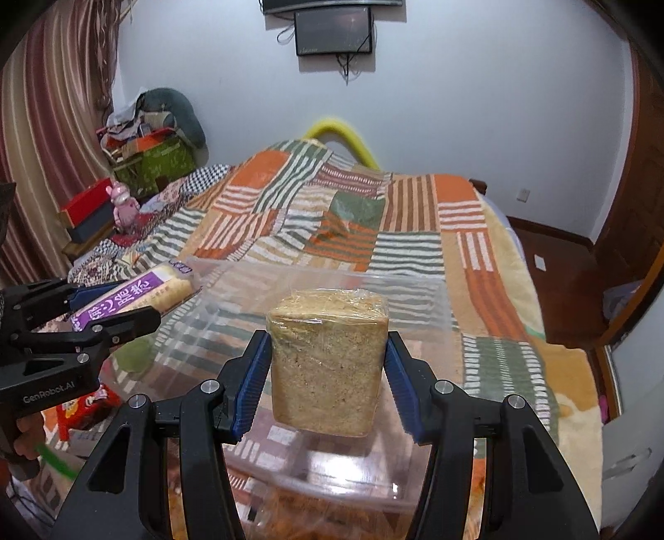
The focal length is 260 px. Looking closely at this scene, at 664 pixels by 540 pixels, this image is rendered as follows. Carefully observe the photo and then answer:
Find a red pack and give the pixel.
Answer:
(83,411)

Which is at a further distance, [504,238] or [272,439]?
[504,238]

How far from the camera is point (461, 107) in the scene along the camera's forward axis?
102.5 cm

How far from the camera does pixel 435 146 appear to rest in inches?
48.42

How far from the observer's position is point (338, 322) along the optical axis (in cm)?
11.0

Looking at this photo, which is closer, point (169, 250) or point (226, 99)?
point (169, 250)

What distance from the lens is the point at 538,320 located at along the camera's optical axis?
1.016 feet

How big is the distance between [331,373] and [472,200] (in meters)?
0.533

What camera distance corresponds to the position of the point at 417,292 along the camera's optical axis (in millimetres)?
298

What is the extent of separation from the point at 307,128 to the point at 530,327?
145.5 cm

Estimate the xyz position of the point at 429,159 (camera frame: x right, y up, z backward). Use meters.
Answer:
(0.612, 0.678, -1.299)

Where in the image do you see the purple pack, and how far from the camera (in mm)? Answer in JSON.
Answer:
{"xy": [137, 295], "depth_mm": 140}

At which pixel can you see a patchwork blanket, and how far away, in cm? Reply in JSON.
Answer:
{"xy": [415, 220], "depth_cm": 49.8}

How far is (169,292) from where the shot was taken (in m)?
0.154

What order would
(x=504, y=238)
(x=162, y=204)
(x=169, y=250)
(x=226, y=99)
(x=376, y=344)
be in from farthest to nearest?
(x=226, y=99) → (x=162, y=204) → (x=169, y=250) → (x=504, y=238) → (x=376, y=344)

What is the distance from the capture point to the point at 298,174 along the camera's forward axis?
0.642m

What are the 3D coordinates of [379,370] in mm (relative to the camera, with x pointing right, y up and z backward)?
(25, -43, -109)

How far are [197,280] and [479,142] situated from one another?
1571mm

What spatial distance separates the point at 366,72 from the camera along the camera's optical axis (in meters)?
1.025

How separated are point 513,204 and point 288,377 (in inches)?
71.37
